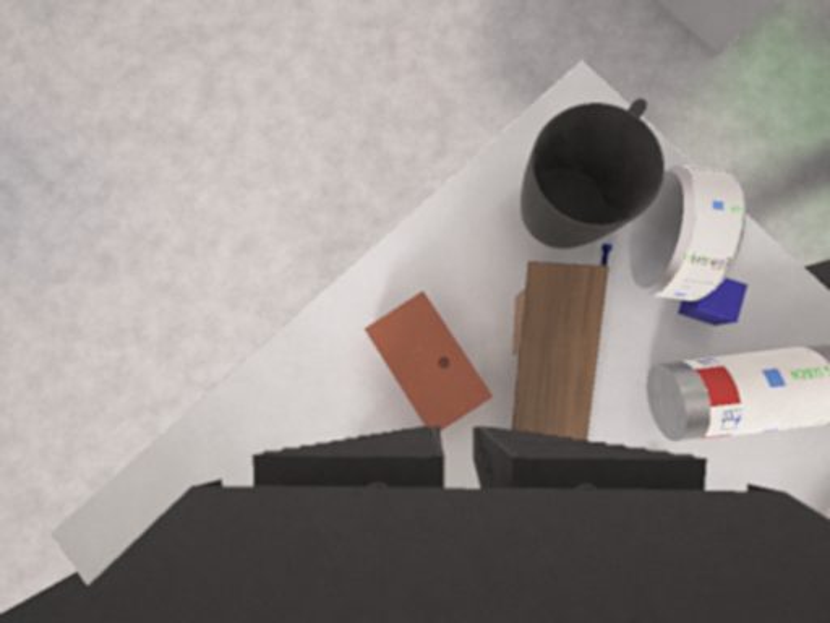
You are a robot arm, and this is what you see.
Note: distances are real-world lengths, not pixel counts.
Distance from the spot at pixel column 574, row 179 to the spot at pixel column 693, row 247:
115 mm
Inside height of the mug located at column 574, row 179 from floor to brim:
74 mm
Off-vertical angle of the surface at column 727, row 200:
79 deg
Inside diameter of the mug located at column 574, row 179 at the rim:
77 mm
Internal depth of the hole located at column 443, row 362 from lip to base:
5 mm
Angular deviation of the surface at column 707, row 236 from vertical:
71 deg
